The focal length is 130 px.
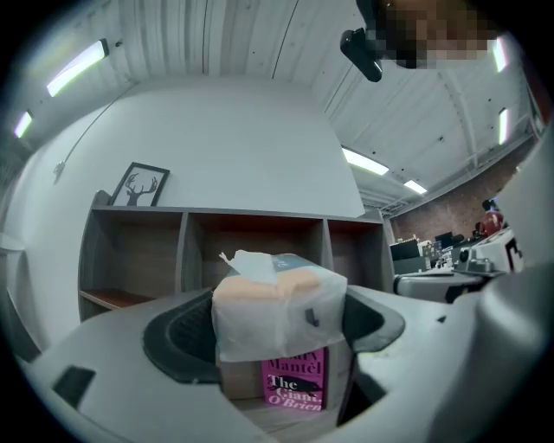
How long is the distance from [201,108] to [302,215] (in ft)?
2.769

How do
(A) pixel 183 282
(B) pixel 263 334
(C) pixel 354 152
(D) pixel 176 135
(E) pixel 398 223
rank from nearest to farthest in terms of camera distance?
1. (B) pixel 263 334
2. (A) pixel 183 282
3. (D) pixel 176 135
4. (C) pixel 354 152
5. (E) pixel 398 223

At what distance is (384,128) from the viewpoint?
4.530ft

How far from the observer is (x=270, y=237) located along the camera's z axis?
396 millimetres

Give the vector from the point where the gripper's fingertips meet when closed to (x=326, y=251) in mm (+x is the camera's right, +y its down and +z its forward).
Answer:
(103, 16, 173)

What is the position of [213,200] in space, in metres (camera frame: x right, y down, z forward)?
(-0.208, -0.067, 0.395)

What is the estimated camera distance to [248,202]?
0.424 m

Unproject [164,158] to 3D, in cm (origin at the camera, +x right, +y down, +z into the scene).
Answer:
(-45.1, -25.0, 39.6)

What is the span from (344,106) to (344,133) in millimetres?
435

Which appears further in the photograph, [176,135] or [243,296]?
[176,135]

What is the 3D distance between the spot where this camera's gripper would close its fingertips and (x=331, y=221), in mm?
263

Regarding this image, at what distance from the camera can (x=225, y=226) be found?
12.59 inches

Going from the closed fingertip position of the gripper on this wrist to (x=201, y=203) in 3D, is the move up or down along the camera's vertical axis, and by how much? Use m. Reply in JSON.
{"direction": "up", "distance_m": 0.109}

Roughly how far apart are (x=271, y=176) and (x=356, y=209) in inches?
15.91

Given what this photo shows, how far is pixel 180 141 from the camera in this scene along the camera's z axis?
44.0 cm

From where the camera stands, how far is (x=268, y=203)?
1.444ft

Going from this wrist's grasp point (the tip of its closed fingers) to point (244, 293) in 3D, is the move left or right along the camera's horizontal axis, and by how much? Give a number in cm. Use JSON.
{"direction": "left", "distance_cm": 3.1}

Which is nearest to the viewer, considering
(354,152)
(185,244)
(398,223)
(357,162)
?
(185,244)

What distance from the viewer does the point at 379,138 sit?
1560 millimetres

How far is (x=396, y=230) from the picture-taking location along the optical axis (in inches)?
155.35

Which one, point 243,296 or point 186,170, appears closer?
point 243,296

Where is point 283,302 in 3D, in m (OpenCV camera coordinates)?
(0.004, 0.057, 0.083)

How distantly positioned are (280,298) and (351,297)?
0.055 m

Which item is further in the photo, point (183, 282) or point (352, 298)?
point (183, 282)

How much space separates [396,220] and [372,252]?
217.33 inches

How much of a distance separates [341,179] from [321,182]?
134 millimetres

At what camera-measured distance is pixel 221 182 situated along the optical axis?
423mm
